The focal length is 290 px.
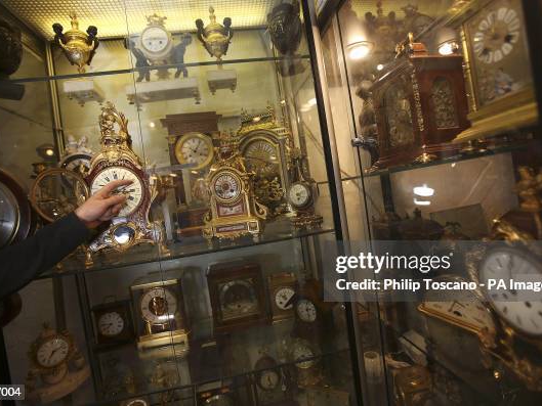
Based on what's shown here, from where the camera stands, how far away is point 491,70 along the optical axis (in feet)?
2.05

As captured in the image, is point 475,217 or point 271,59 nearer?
point 475,217

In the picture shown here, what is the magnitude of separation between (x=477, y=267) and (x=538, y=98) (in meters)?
0.40

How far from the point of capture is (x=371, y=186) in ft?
3.97

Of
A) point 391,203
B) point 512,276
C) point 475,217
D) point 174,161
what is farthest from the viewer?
point 174,161

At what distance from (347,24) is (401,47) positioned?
1.32 feet

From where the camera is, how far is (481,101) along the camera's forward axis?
670mm

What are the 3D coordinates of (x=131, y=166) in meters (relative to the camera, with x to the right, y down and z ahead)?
(-0.60, -0.16, 1.24)

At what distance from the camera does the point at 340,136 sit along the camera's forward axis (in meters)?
1.26

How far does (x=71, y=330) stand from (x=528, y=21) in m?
1.82

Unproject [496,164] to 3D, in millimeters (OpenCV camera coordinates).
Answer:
(508, -88, 657)

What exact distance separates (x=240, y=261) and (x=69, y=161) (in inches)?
35.0

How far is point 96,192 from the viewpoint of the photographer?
3.71ft

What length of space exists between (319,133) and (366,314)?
0.80 metres

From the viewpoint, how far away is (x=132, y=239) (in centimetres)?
121

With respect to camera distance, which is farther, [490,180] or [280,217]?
[280,217]

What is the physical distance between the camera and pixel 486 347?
731mm

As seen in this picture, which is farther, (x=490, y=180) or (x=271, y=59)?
(x=271, y=59)

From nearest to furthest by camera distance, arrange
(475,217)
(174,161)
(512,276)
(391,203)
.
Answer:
(512,276) → (475,217) → (391,203) → (174,161)

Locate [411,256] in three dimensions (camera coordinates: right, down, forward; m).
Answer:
(0.45, 0.17, 0.94)

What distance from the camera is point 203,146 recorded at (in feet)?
4.45

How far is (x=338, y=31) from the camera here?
122cm

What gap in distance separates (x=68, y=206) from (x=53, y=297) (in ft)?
1.48
